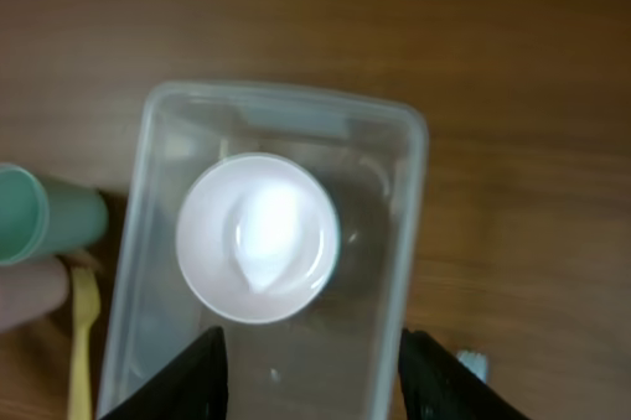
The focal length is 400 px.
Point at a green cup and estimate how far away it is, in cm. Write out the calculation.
Position in the image: (50, 218)
Edges: (21, 260), (47, 178)
Apparent size = sqrt((47 - 21)^2 + (260 - 178)^2) = 86 px
True size ≈ 6.4 cm
Distance from the camera = focal length * true size / apparent size = 400 * 6.4 / 86 = 29.8 cm
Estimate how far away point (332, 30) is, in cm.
34.9
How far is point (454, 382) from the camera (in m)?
0.07
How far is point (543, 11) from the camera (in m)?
0.32
